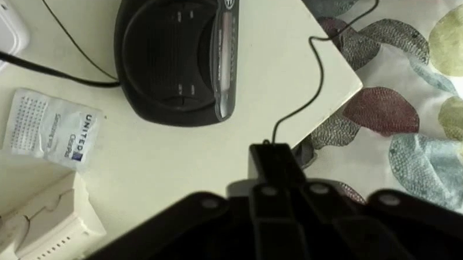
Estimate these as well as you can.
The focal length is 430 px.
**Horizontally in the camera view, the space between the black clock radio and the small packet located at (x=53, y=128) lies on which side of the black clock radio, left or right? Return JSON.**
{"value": "left"}

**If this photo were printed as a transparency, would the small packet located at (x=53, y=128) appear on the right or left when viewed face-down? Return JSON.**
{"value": "right"}

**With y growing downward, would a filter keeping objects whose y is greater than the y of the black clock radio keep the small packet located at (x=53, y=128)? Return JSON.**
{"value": "yes"}

